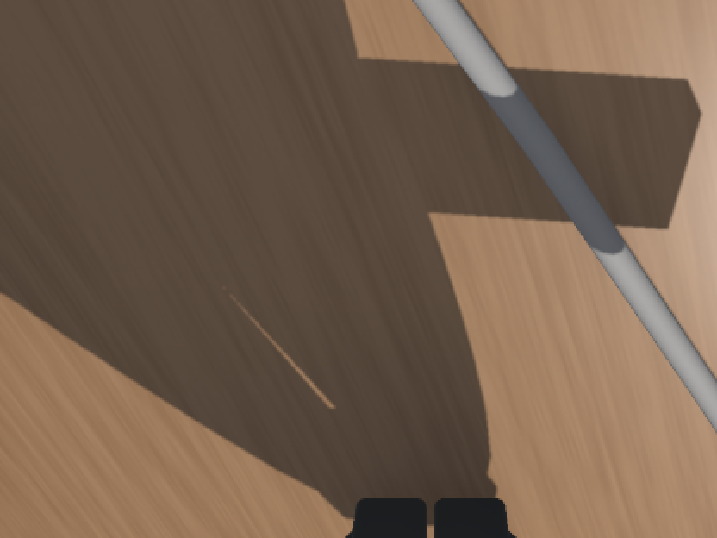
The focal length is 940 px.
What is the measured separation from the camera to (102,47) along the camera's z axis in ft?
0.370

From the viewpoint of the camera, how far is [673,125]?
107 millimetres

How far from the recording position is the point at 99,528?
15.8cm

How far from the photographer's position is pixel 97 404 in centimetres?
14.3

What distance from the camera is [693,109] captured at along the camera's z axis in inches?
4.17

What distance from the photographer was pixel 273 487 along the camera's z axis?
14.7cm
